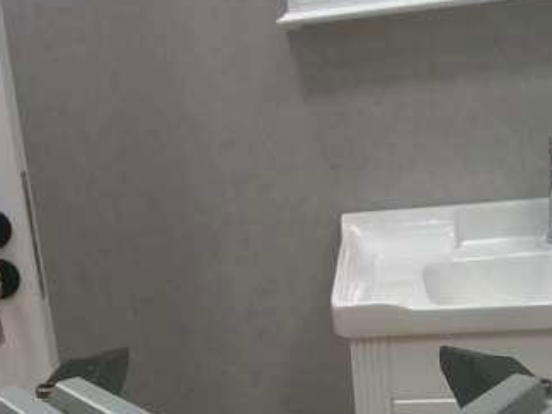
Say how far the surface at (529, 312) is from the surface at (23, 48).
The segment joining the surface at (529, 312) and the surface at (23, 48) has a length of 1.06 meters.
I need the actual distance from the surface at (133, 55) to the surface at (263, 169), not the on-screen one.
The surface at (263, 169) lies at a distance from the surface at (133, 55) of about 0.34 meters.
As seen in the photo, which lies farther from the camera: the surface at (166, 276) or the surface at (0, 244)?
Checking the surface at (166, 276) against the surface at (0, 244), the farther from the camera turns out to be the surface at (166, 276).
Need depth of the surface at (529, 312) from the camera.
Judging by eye, the surface at (529, 312) is 0.86 meters from the camera.
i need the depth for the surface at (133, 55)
The z-distance from the camera to the surface at (133, 55) is 1.32 meters.
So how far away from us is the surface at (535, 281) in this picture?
The distance between the lens and the surface at (535, 281) is 1.17 meters.
